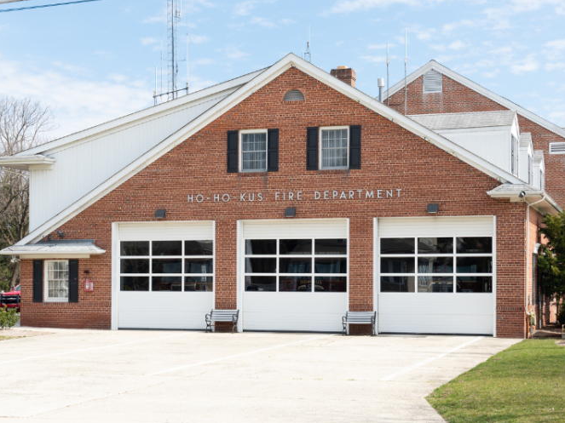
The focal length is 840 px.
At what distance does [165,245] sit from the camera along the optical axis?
2661 cm

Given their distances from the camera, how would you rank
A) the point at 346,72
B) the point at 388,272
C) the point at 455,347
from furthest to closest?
the point at 346,72 > the point at 388,272 > the point at 455,347

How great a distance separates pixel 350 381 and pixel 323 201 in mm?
11346

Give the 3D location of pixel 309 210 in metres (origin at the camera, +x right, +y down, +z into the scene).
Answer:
(0.82, -0.02, 24.98)

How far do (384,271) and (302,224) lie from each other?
9.52ft

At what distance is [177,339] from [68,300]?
5961 mm

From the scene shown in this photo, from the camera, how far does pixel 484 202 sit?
2329 cm

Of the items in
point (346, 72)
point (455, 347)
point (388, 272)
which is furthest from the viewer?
point (346, 72)

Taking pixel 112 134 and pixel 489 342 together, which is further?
pixel 112 134

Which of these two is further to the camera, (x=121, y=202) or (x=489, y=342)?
(x=121, y=202)

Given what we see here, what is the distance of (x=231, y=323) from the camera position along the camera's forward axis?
25.6 metres

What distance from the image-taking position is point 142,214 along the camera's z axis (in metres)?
26.5

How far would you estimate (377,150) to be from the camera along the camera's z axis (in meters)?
24.5

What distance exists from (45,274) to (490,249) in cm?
1438

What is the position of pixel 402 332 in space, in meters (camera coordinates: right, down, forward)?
(3.50, 3.53, 24.20)

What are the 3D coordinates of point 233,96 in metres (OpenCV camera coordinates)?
(-1.50, -3.50, 25.72)

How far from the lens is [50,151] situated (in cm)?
2982

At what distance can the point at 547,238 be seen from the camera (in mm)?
27504

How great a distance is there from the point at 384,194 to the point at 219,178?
5.20 meters

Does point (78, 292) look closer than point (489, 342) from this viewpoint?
No

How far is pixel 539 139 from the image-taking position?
34.8m

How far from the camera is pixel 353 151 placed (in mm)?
24720

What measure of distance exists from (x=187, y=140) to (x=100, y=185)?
3220mm
